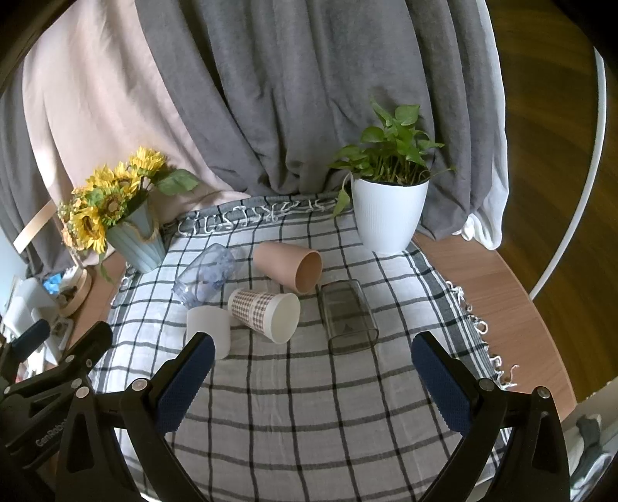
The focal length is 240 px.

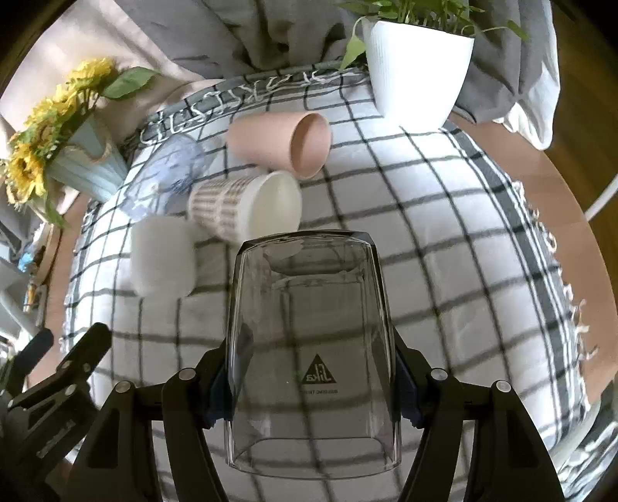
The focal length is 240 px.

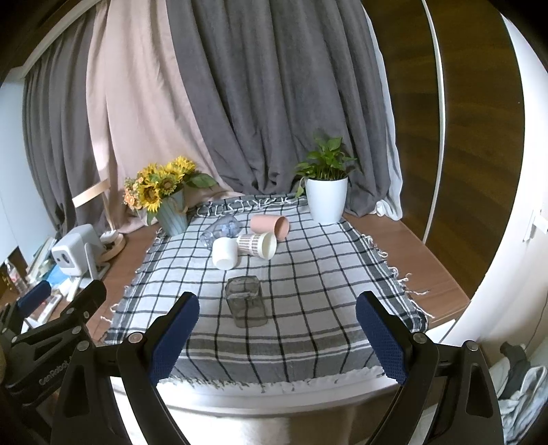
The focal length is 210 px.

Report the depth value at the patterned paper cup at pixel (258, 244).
521 millimeters

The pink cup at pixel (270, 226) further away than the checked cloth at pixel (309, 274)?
yes

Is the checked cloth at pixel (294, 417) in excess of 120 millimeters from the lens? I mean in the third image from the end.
yes

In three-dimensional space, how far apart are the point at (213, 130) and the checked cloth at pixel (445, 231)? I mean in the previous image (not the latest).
366 millimeters

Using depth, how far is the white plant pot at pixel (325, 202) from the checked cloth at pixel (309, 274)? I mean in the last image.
249 millimeters

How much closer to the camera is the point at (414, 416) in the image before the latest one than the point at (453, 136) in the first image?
247 millimeters

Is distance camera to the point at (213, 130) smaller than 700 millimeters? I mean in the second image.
yes

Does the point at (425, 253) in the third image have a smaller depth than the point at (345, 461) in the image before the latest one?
no

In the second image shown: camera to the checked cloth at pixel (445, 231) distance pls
197 millimeters

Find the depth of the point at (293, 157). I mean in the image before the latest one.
236 millimeters

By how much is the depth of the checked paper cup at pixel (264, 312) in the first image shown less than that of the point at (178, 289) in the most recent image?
184 millimeters

